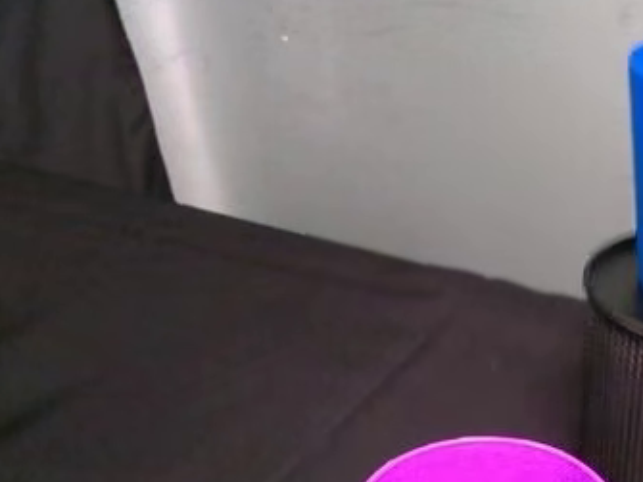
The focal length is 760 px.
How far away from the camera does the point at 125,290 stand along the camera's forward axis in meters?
0.51

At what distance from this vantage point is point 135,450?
1.197 feet

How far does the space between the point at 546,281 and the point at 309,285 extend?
387 millimetres

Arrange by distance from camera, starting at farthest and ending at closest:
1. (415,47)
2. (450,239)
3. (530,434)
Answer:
(450,239)
(415,47)
(530,434)

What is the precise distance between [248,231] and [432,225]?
0.33m

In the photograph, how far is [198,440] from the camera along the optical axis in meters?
0.37

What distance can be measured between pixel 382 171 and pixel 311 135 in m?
0.10

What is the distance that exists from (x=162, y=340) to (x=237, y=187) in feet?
1.95

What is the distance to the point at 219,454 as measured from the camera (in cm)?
35.4

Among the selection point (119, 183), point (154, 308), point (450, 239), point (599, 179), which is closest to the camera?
point (154, 308)

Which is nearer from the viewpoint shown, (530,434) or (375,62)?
(530,434)

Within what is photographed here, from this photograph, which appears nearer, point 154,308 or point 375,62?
point 154,308

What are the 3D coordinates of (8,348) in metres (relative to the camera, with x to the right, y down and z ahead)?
(-0.180, 0.063, 0.463)

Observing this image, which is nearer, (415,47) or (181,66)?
(415,47)

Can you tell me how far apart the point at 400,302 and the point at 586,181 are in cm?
34.5

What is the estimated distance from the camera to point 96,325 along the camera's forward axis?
1.555 ft

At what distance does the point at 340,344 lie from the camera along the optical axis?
42.3 centimetres

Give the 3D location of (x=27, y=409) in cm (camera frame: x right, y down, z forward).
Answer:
(-14.9, 8.7, 40.5)

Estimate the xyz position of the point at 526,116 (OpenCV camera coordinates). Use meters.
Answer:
(0.199, -0.121, 0.722)

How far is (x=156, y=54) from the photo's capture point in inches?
38.95

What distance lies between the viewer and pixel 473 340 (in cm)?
40.8

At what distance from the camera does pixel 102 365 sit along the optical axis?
0.43 metres

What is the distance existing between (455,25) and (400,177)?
186 mm
